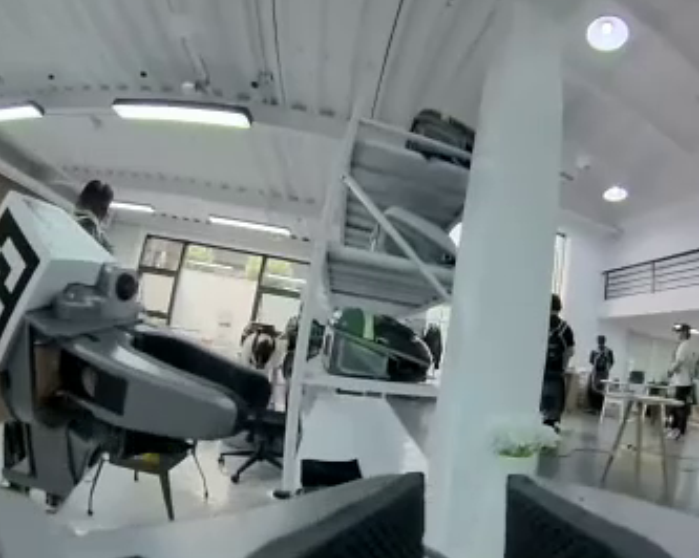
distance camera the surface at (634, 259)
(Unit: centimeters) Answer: 508.4 centimeters
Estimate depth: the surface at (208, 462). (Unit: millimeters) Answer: 2448 millimeters
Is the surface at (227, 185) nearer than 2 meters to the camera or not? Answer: no
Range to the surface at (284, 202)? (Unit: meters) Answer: 4.635 meters
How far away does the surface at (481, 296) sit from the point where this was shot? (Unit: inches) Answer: 31.5 inches
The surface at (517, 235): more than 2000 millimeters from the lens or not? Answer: no
